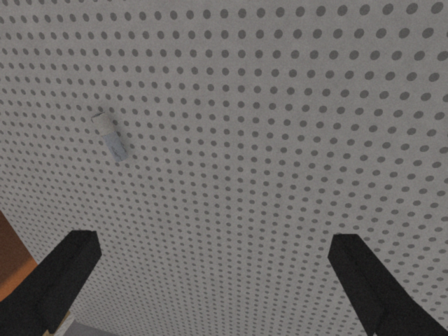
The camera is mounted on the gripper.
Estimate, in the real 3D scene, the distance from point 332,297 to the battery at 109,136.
~317 mm
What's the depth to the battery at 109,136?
~243 mm
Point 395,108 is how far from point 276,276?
~231 mm
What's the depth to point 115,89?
~227 mm
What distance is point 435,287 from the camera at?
~254 mm
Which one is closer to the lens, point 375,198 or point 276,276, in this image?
point 375,198
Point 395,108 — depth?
~177 mm
